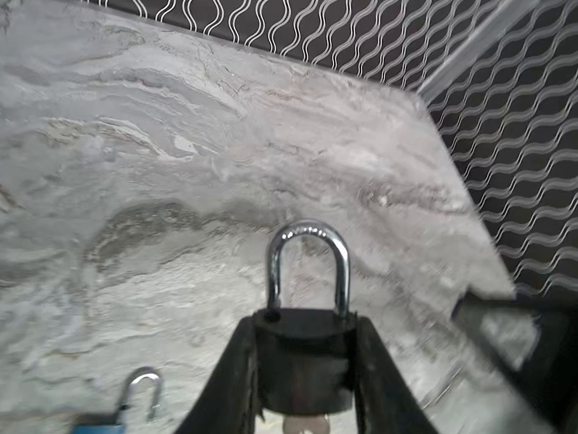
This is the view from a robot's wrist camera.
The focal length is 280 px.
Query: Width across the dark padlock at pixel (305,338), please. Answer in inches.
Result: 1.3 in
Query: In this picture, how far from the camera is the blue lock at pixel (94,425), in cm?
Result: 23.9 cm
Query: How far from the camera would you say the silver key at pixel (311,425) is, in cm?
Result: 8.5 cm
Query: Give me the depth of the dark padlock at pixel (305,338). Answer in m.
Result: 0.082 m
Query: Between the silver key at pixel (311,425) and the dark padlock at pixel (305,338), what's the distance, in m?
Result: 0.027 m
